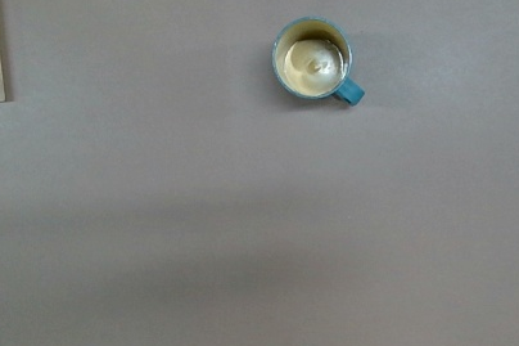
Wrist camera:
Any idea how wide the cup is? Reply in plain English.
Answer:
Approximately 9.1 centimetres.
I'd like the distance from the camera to the cup. Reply in plain English.
Answer:
Maybe 60.4 centimetres.
